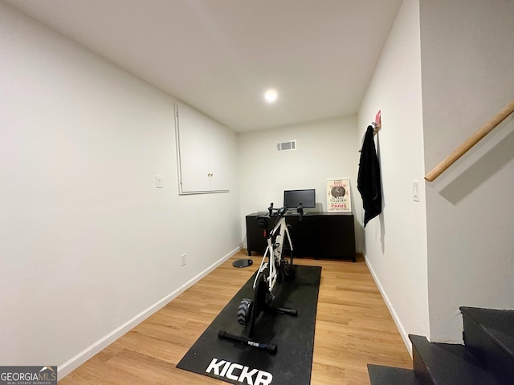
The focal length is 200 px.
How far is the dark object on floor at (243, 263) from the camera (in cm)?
329.7
